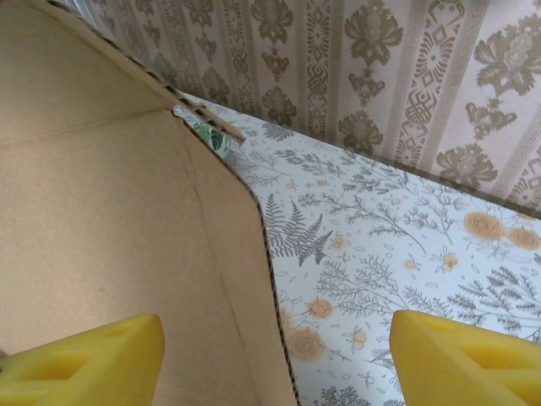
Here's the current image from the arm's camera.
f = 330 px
Between point (341,192) and point (332,296), the one closer to the camera is point (332,296).
The camera is separated from point (412,163) by 44.5 cm.
The distance from the camera to point (459,123) is 37.3 cm.
Relative to the camera, point (516,196) sits at a depth of 38.6 cm.
In this image, the depth of point (417,124) is roughly 40.4 cm.
The range from the camera to point (393,195) is 41.4 cm.
